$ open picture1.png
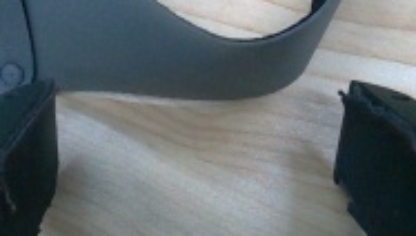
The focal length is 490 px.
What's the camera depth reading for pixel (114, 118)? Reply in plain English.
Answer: About 0.114 metres from the camera.
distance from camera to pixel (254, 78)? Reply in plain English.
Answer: About 0.106 metres from the camera.
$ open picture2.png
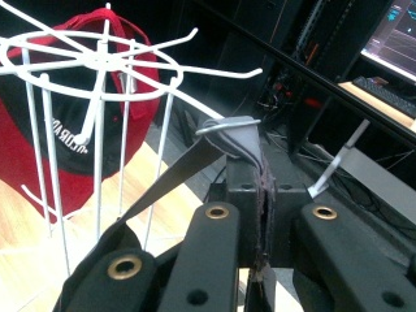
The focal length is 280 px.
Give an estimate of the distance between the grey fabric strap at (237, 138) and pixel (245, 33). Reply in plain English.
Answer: Roughly 1.215 metres.
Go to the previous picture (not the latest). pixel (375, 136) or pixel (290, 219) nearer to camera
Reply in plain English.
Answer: Pixel (375, 136), I think.
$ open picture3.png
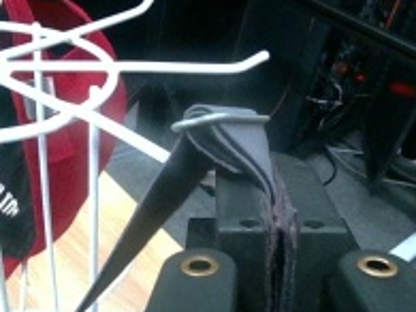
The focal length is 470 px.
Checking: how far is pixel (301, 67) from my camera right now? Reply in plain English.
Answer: Its depth is about 1.576 metres.
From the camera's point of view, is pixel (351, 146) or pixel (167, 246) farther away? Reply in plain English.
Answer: Pixel (351, 146) sits farther back.
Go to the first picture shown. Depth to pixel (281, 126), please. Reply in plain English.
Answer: Roughly 0.117 metres.
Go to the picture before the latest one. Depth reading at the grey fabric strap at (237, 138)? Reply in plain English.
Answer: Maybe 0.097 metres.
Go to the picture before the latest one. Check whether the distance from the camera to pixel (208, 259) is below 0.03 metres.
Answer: No
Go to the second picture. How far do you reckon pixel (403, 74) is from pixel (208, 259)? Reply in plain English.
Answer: I get 1.525 metres.
